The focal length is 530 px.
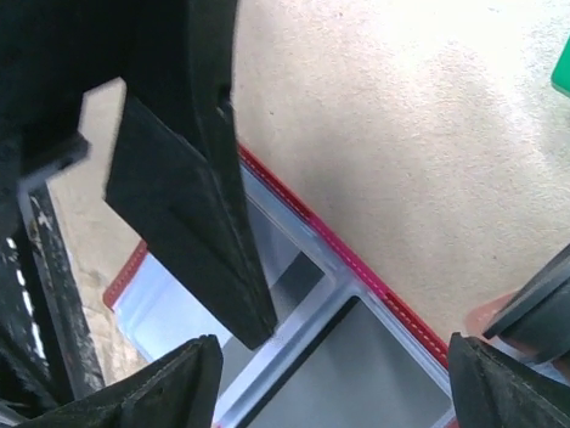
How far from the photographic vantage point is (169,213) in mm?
170

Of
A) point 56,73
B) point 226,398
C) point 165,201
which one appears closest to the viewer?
point 56,73

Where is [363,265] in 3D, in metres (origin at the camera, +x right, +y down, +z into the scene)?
(0.031, 0.020, 0.204)

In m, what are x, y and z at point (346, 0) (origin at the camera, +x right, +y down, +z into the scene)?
(0.025, -0.084, 0.210)

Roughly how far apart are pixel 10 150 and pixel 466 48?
0.148 meters

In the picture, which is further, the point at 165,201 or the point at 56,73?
the point at 165,201

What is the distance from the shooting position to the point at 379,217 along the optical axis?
202 millimetres

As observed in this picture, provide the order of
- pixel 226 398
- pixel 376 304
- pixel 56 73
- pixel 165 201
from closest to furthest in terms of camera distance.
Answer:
pixel 56 73
pixel 165 201
pixel 376 304
pixel 226 398

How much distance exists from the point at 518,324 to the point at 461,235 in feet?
0.238

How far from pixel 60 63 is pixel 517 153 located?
14.1 cm

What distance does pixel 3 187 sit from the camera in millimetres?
150

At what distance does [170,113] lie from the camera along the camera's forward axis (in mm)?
148

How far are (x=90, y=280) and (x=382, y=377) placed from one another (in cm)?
16.7

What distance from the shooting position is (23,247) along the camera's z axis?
311 millimetres

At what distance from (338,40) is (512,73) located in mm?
70

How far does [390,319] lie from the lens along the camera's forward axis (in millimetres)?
189

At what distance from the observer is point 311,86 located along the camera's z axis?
0.218 meters

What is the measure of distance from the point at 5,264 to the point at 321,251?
20.4 centimetres

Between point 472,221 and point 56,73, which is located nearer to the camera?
point 56,73

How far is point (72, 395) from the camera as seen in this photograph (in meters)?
0.293

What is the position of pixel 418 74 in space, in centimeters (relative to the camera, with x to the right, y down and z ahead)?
(5.0, -5.2, 19.5)

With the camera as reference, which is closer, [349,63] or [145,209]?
[145,209]

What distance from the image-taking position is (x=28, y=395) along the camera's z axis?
0.116m
